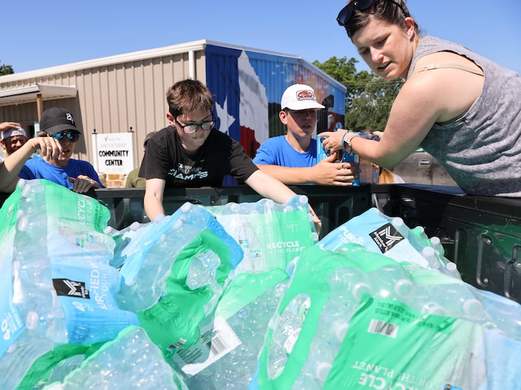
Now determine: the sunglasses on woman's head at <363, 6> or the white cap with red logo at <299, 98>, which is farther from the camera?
The white cap with red logo.
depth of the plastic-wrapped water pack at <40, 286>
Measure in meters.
1.10 m.
